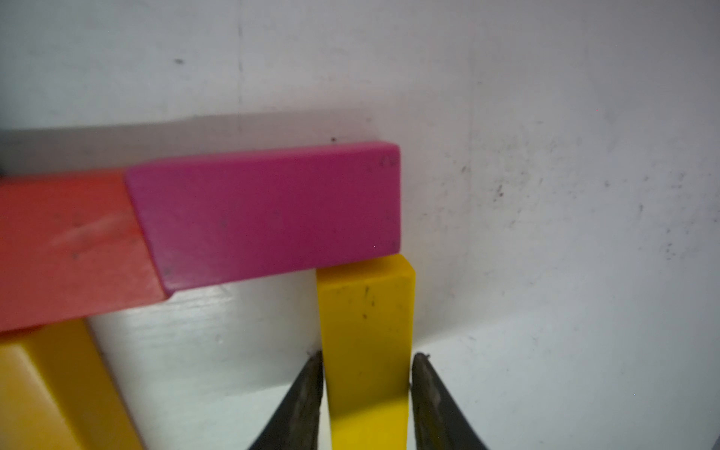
Is the red block at pixel <66, 245> to the gripper's left or to its right? -> Left.
sideways move needed to align with the magenta block at pixel <268, 209>? -> Left by 18 mm.
Distance, please: fingertips to the short yellow block at pixel <366, 303>. -> 42 mm.
